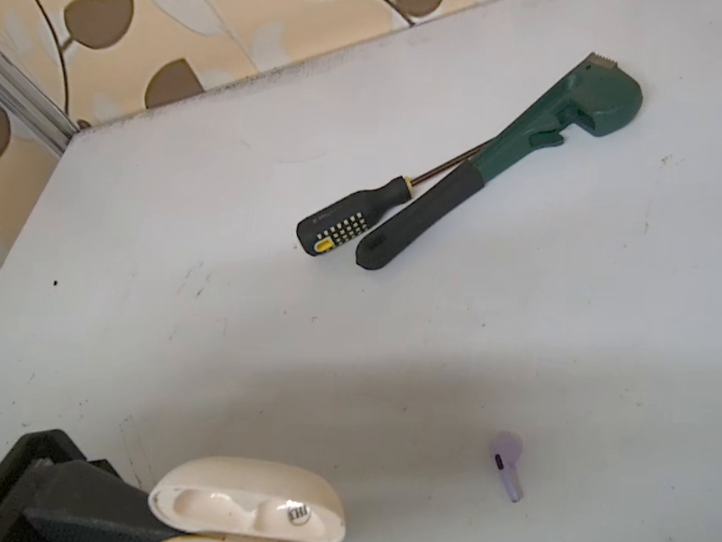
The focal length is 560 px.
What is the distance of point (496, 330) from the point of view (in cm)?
34.3

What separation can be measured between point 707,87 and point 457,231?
189 millimetres

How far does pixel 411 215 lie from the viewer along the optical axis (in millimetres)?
409

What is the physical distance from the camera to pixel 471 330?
35.1 centimetres

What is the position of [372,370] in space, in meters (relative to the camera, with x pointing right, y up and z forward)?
(0.010, -0.062, 0.366)

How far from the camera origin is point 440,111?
48.3 centimetres

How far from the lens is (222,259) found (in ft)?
1.642

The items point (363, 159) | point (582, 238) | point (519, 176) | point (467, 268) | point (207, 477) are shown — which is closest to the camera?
point (207, 477)

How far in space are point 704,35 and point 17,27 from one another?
0.725m

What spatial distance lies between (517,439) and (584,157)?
0.196 metres

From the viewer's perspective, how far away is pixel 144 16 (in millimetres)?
668

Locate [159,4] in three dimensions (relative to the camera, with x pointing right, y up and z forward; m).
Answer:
(-0.214, 0.266, 0.652)

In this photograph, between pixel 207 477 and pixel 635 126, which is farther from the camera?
pixel 635 126

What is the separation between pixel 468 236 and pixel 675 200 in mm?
131

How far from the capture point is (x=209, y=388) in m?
0.423

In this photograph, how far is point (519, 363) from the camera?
32.3cm

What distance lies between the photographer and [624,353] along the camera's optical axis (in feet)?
0.981

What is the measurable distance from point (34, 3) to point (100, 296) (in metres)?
0.351

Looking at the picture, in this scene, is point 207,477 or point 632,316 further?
point 632,316

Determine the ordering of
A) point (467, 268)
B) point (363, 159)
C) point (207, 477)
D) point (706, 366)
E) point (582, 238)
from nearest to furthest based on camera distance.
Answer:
1. point (207, 477)
2. point (706, 366)
3. point (582, 238)
4. point (467, 268)
5. point (363, 159)

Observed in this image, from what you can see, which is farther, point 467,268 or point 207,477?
point 467,268

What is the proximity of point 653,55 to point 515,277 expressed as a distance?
19.9 cm

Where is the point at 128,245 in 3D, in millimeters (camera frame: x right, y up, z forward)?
(-227, 20, 580)
